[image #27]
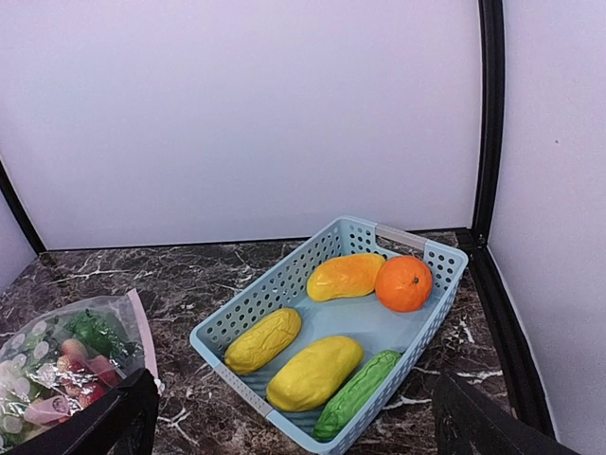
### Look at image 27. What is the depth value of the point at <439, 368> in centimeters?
33.6 cm

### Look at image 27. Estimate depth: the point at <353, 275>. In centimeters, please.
44.0 cm

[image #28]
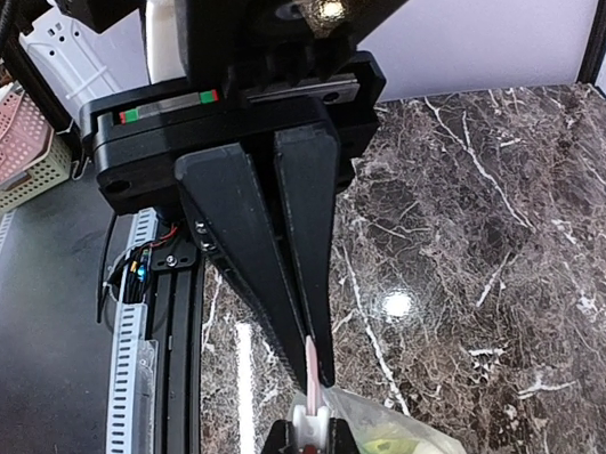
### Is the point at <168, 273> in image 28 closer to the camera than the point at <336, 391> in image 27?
no

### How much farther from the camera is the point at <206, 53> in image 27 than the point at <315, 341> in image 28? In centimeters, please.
36.5 cm

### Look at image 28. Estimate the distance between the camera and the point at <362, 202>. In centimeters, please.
50.6 cm

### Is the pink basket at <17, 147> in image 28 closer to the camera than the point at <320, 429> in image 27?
no

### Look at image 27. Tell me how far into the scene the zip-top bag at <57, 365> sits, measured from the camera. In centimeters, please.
28.6 cm

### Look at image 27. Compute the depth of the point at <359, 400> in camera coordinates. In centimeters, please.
28.8 cm

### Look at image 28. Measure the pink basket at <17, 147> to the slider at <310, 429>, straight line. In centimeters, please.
71.5 cm

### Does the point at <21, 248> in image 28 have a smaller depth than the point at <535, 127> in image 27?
no

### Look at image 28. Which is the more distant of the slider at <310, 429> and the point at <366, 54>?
the point at <366, 54>

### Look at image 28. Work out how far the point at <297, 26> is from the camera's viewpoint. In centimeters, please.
6.0 cm

